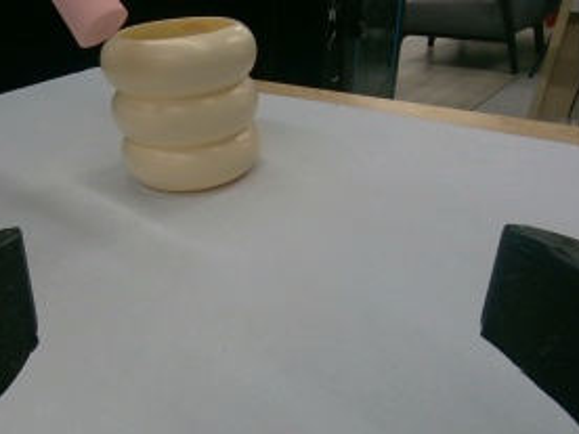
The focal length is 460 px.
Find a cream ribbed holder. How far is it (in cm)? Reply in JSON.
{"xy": [175, 61], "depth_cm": 26.5}
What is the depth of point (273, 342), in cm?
19.6
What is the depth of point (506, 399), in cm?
16.3
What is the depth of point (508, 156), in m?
0.325
